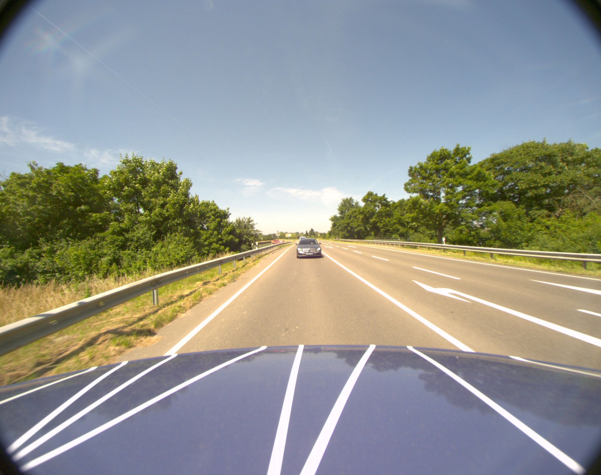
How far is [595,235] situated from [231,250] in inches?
1323

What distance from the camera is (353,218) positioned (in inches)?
1990

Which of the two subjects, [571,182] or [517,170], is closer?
[571,182]

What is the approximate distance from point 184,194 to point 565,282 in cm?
1997

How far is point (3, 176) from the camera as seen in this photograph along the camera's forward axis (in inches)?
477

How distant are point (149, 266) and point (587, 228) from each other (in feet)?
75.9

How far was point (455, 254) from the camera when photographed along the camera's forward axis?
53.2ft

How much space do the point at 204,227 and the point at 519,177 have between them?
33092 millimetres

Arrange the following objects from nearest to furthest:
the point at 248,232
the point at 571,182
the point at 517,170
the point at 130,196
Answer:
the point at 130,196, the point at 571,182, the point at 517,170, the point at 248,232

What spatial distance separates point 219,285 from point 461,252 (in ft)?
59.7

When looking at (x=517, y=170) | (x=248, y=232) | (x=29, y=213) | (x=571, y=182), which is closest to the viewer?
(x=29, y=213)

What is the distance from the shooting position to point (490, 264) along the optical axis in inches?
431

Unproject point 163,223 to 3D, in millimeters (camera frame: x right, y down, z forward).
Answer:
(-10495, -1269, 15972)

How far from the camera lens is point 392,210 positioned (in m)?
37.4

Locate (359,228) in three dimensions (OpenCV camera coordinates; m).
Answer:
(13.20, -2.64, 48.20)

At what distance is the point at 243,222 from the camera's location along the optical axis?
3543cm

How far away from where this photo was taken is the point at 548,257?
9.27 m

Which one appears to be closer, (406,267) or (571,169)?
(406,267)

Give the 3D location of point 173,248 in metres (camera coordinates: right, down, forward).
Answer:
(-8.07, 0.55, 13.32)

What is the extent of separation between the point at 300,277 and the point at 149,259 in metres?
9.63

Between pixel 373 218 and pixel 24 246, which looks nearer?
pixel 24 246

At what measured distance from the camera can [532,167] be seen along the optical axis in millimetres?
20278

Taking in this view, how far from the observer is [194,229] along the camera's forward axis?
738 inches
